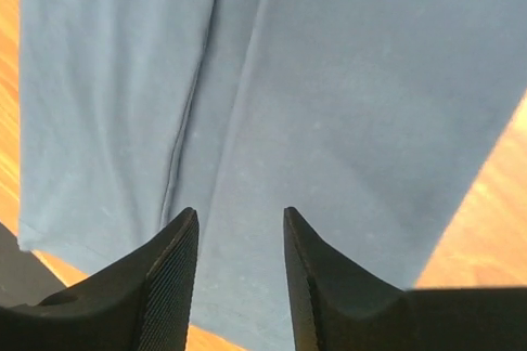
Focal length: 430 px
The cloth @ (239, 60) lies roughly 9.1cm from the fingertips.
